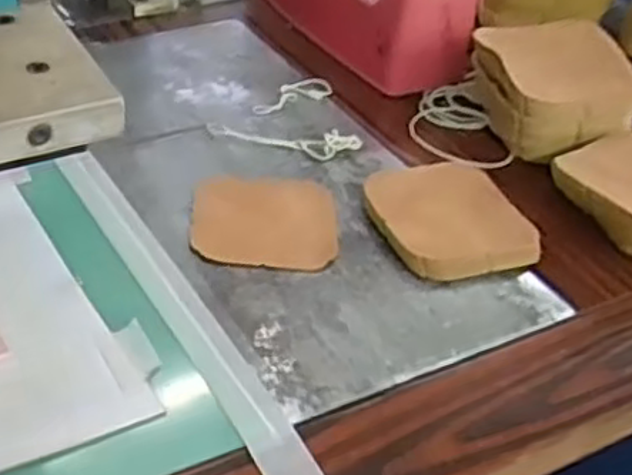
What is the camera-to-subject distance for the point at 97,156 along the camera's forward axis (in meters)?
0.515

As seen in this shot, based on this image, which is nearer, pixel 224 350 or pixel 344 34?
pixel 224 350

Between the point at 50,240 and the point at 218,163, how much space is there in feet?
0.402

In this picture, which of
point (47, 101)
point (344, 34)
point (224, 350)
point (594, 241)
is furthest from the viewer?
point (344, 34)

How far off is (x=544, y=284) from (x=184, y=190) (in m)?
0.201

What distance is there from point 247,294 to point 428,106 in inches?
9.02

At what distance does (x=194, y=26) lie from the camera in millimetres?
661

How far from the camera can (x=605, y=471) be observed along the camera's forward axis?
2.766 ft

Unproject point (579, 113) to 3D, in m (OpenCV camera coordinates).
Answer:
(0.149, -0.071, 0.546)

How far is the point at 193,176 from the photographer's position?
1.683 feet

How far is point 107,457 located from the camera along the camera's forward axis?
355 millimetres

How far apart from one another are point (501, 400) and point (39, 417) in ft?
0.692

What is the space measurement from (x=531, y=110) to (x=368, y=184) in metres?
0.107

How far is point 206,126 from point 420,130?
0.457ft

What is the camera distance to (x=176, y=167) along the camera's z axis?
0.516m

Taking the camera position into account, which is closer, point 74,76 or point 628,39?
point 74,76

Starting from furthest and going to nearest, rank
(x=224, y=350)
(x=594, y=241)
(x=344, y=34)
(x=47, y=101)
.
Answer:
(x=344, y=34) → (x=594, y=241) → (x=224, y=350) → (x=47, y=101)

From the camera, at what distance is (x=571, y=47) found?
57.3 centimetres

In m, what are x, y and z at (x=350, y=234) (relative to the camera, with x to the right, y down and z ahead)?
(0.017, -0.001, 0.493)

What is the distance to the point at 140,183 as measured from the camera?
0.501 metres

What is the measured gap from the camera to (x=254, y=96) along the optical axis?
1.922 feet

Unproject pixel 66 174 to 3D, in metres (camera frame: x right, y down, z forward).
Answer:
(-0.146, -0.037, 0.495)

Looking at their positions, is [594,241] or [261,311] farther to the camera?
[594,241]
